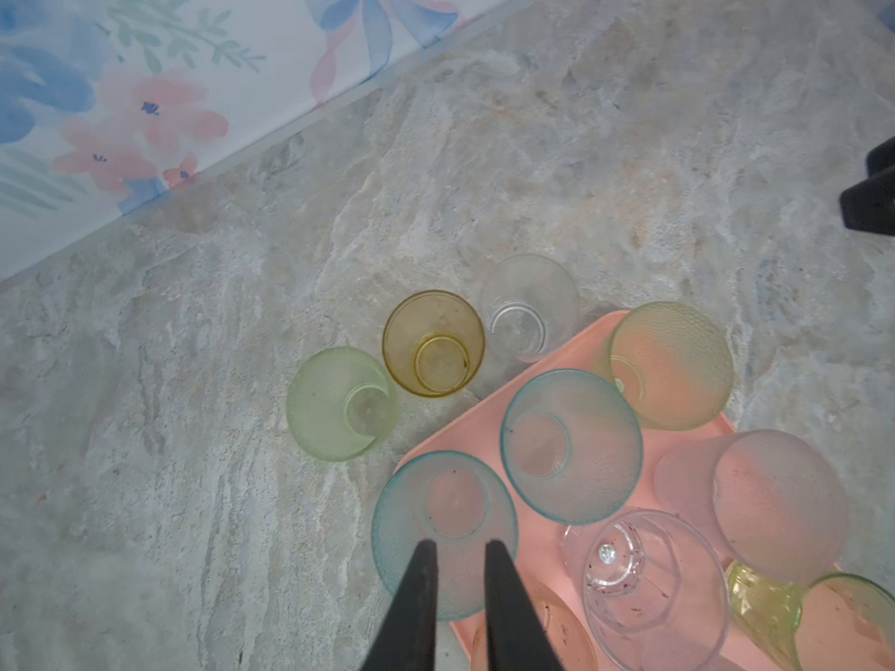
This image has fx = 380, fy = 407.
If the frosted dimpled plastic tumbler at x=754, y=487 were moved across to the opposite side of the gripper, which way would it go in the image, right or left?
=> left
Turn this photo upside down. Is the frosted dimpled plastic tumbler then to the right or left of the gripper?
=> left
